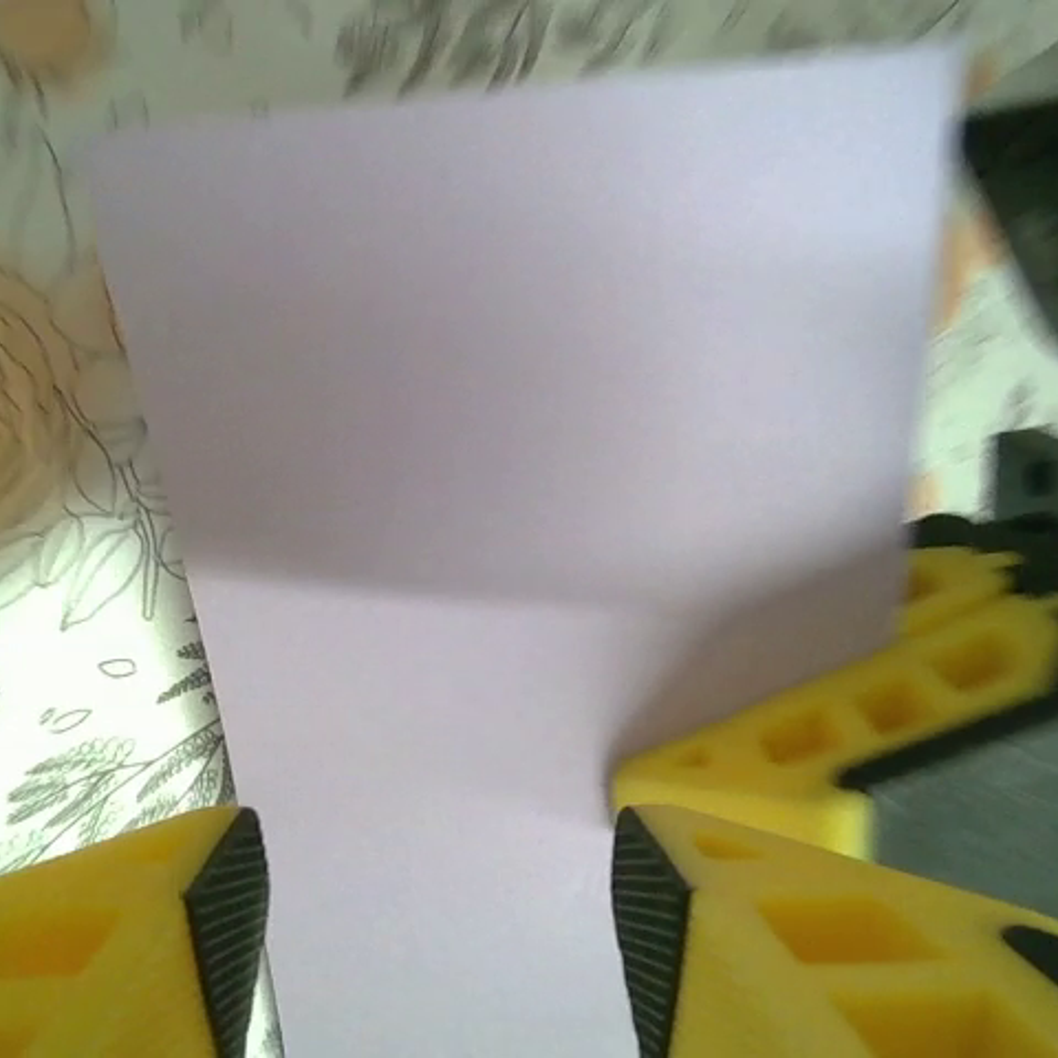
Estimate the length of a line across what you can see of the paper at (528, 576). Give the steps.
Real size ≈ 9.6 cm
Endpoints: (200, 609), (899, 539)
Size in the image = √((899 − 200)² + (609 − 539)²) = 702 px
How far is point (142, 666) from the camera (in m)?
0.136
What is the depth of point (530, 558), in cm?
11.4
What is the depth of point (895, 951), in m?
0.066
